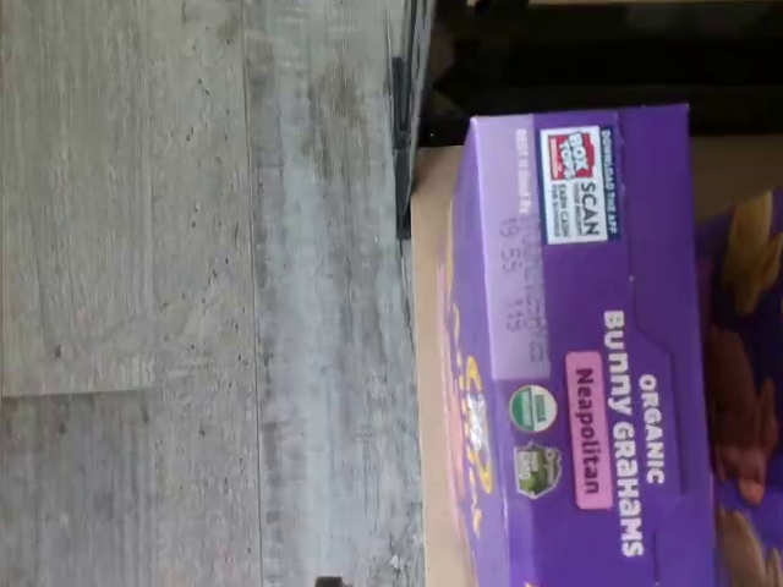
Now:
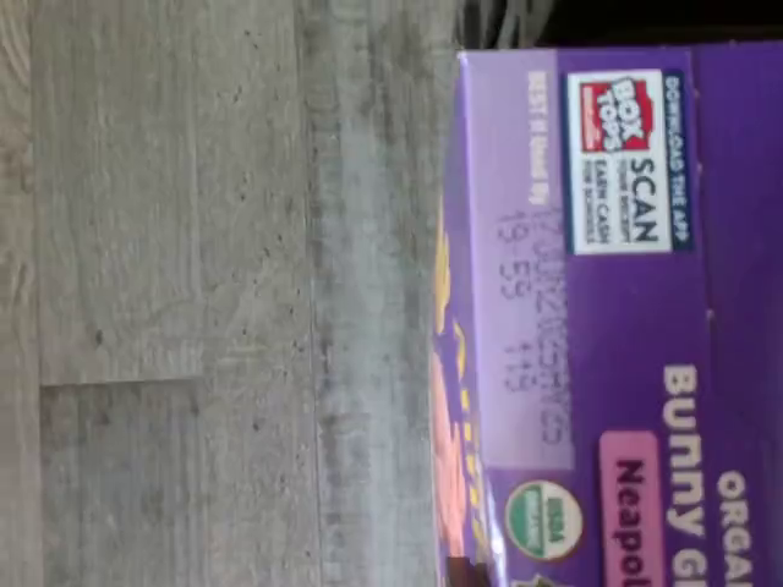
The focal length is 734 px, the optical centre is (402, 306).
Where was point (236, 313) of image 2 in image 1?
[186, 329]
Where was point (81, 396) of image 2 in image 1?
[39, 406]
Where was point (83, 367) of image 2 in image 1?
[42, 379]
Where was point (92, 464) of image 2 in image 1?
[48, 468]
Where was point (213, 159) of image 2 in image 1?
[167, 191]
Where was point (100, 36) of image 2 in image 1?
[66, 80]
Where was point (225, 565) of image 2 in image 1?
[172, 561]
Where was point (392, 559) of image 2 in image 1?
[326, 553]
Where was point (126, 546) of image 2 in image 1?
[79, 544]
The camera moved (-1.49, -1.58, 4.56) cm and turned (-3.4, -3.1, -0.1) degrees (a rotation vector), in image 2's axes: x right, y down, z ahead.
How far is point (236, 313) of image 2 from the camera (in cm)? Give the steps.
In image 1: (186, 329)
Lens distortion: small
With the camera's turn undone = (186, 329) rotated by (3.4, 3.1, 0.1) degrees = (229, 285)
Shift in y = 285 − 313 = -28 px
Pixels from centre = 285 − 306 = -21 px
Depth = (focal length × move down − pixels from centre × move ahead) ÷ shift = (734 × (-1.58) − (-21) × 4.56) ÷ (-28) = (-1159.72 − (-95.76)) ÷ (-28) = -1063.96 ÷ (-28) = 38.0 cm
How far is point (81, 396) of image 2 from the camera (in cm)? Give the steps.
In image 1: (39, 406)
Lens distortion: small
With the camera's turn undone = (39, 406) rotated by (3.4, 3.1, 0.1) degrees = (89, 359)
Shift in y = 359 − 396 = -37 px
Pixels from centre = 359 − 306 = 53 px
Depth = (focal length × move down − pixels from centre × move ahead) ÷ shift = (734 × (-1.58) − 53 × 4.56) ÷ (-37) = (-1159.72 − 241.68) ÷ (-37) = -1401.4 ÷ (-37) = 37.9 cm
